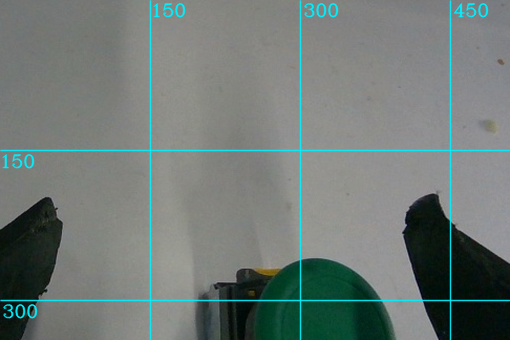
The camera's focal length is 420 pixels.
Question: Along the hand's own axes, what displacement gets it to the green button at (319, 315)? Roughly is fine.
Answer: Right 20 mm; down 19 mm; back 14 mm

